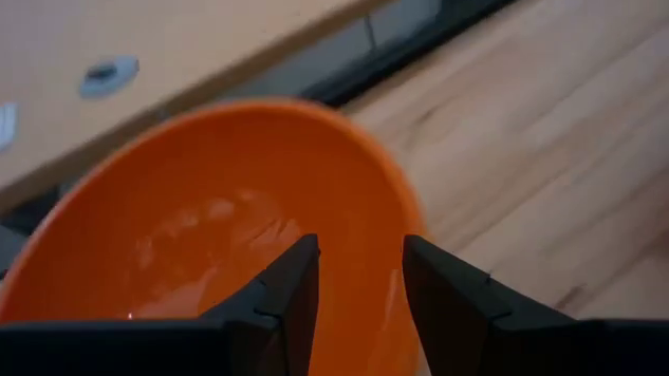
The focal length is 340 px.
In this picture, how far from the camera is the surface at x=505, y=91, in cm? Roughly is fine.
Looks like 32 centimeters.
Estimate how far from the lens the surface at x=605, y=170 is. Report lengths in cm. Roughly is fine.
It's roughly 25 centimeters from the lens.
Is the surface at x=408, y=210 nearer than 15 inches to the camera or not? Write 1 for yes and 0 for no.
1
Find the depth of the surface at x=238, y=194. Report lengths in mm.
240 millimeters from the camera.
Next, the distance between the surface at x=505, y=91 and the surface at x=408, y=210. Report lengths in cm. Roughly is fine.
I'd say 22 centimeters.
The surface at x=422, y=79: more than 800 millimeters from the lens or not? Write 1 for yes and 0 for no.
0
